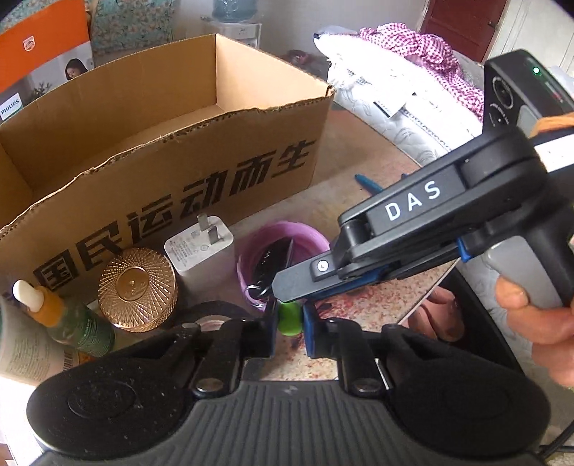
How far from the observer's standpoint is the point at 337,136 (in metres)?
0.33

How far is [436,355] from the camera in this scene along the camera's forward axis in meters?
0.07

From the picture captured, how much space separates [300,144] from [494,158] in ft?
0.51

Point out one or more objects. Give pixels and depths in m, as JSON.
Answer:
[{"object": "pink bowl", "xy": [283, 233], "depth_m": 0.205}, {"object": "box", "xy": [179, 143], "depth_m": 0.131}, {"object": "green tube", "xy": [289, 317], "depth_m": 0.142}]

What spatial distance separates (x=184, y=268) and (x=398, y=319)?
0.551 ft

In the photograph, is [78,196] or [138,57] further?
[138,57]

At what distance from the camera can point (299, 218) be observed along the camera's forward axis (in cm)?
24.5

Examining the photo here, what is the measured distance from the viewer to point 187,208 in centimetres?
17.5

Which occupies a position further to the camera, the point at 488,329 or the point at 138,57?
the point at 488,329

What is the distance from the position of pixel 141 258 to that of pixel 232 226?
0.302 feet

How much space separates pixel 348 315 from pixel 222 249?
4.24 inches

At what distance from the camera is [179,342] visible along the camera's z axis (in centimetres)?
8.3

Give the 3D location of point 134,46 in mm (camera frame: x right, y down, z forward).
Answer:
(-878, -1135, 1015)

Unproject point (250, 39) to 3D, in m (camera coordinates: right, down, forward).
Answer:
(-0.221, -1.195, 1.213)

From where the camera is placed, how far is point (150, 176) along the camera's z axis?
0.441ft

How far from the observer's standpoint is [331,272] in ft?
0.42

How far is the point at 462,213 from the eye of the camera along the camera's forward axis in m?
0.07

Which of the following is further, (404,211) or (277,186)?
(277,186)
